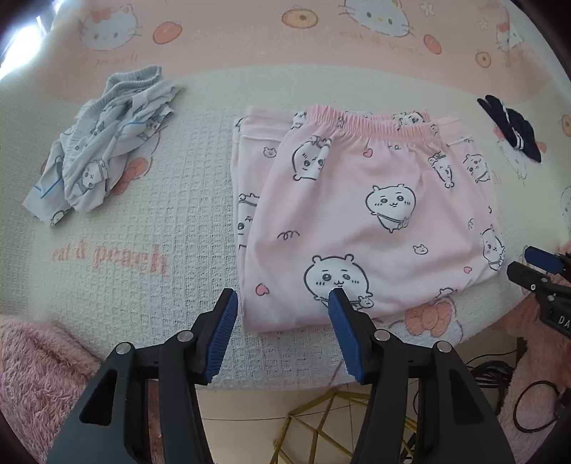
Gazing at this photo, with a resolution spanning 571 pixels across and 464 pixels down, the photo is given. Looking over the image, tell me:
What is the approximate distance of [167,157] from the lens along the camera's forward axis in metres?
0.179

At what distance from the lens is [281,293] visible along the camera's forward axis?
0.399ft

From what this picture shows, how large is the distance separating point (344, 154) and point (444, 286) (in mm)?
125

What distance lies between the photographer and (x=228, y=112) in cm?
20.0

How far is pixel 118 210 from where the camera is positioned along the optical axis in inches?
6.42

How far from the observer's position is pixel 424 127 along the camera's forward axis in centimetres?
16.5

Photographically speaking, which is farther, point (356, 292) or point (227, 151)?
point (227, 151)

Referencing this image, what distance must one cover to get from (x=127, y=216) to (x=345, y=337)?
19.0cm

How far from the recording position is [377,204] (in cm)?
14.1

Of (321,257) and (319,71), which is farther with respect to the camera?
(319,71)

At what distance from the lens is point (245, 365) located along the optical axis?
4.98 inches

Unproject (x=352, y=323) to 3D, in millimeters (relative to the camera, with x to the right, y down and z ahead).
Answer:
(28, 34, 82)

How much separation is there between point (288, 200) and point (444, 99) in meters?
0.373

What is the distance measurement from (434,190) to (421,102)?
0.652 feet

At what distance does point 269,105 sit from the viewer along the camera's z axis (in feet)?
0.670

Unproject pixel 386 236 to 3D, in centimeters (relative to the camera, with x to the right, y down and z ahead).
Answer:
(6.9, -0.2, 13.5)

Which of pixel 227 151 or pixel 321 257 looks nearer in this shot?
pixel 321 257
